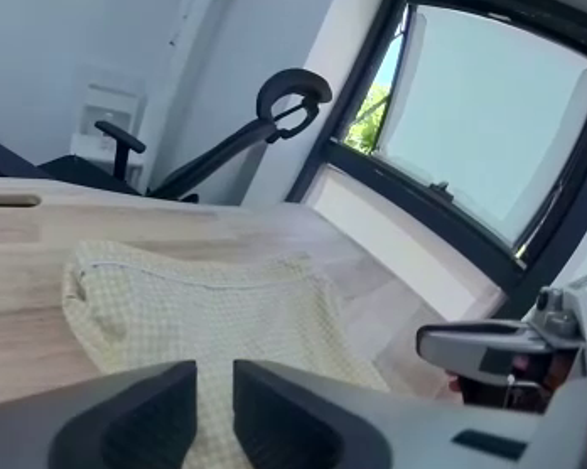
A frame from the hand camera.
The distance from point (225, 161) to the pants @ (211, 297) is 11.7 in.
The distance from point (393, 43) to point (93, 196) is 51.0 in.
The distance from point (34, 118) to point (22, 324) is 62.7 in.
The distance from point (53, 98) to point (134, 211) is 56.1 in.
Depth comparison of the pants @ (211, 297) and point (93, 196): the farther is point (93, 196).
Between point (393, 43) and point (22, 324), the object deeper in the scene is point (393, 43).
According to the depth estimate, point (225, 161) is 17.4 in from the camera.
